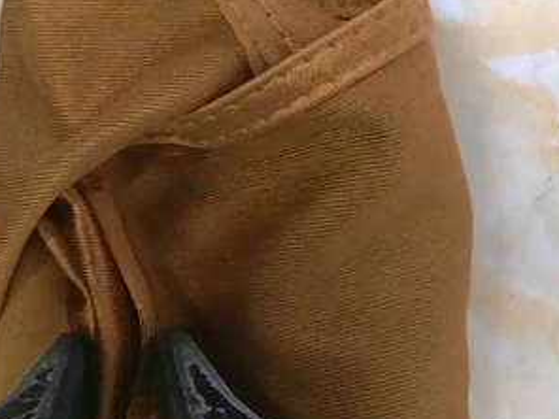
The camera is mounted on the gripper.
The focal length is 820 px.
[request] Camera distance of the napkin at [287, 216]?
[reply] About 13.2 cm.
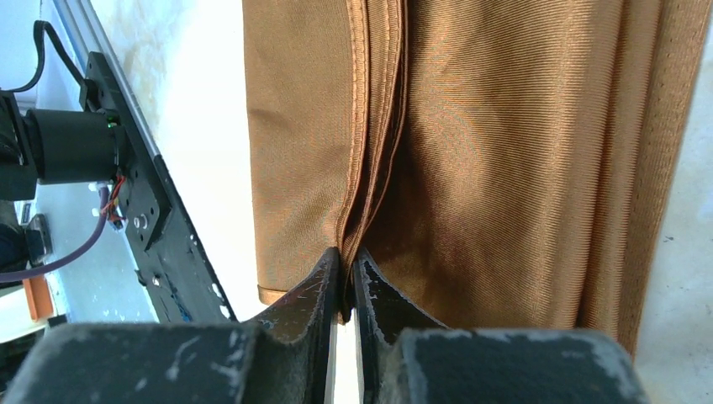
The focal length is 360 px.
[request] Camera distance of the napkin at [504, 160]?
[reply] About 11.1 cm.
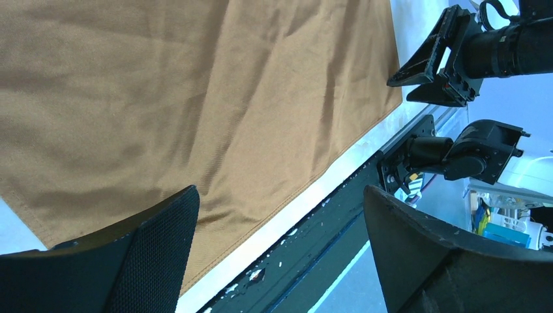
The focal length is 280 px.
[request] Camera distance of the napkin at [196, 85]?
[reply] About 24.0 cm.
